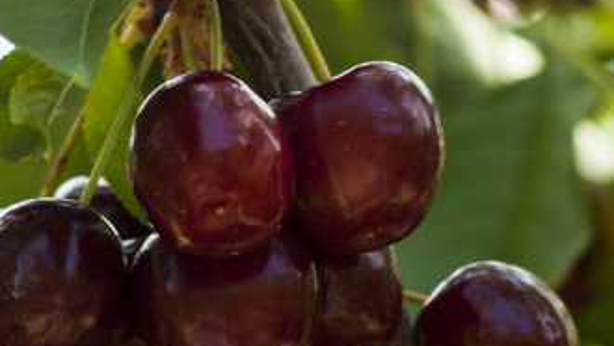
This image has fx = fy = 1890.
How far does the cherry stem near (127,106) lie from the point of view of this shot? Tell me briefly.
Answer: 24.2 centimetres, roughly.
